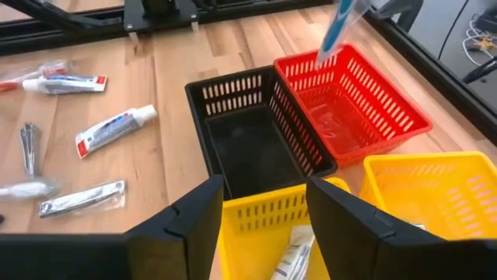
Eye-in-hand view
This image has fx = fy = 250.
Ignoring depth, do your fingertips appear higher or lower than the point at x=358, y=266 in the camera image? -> higher
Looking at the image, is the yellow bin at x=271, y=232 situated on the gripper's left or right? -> right
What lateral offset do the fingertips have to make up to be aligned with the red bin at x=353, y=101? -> right 13.1 cm
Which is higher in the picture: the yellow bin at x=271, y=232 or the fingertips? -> the fingertips
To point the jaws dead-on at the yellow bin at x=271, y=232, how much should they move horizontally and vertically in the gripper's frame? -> right 1.3 cm and down 11.0 cm
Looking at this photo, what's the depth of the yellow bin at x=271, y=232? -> 24.0 cm
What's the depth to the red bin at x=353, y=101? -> 33.3 cm
